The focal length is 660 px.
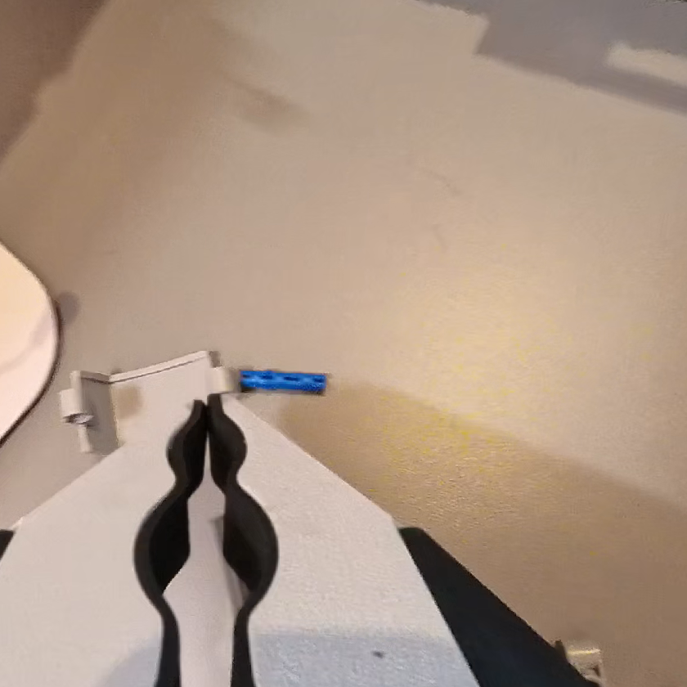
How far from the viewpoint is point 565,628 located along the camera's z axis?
0.534 feet

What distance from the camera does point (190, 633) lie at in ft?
0.540

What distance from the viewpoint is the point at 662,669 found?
15.9 centimetres

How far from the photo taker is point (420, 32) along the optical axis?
0.710 ft

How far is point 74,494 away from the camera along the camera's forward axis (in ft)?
0.306

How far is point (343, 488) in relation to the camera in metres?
0.103

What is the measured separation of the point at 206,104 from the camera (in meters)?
0.215

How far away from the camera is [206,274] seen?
198 mm
